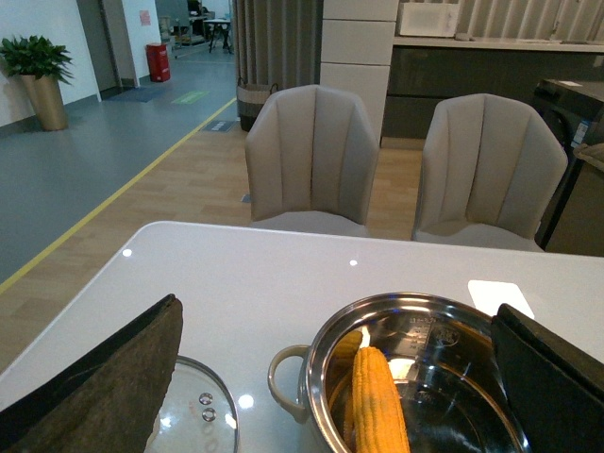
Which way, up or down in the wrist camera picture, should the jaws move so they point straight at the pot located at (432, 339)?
Shift down.
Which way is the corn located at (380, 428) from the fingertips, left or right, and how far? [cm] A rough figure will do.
Looks like 6 cm right.
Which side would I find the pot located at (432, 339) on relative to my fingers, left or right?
Hmm, right.
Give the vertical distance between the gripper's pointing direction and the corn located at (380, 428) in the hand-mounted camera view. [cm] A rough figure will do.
Target offset 22 cm down.
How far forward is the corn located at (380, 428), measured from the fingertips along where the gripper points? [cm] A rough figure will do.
Estimated 11 cm.
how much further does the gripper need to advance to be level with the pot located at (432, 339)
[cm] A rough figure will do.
Around 22 cm forward.
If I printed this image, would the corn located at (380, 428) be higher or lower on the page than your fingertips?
The corn located at (380, 428) is lower in the image.
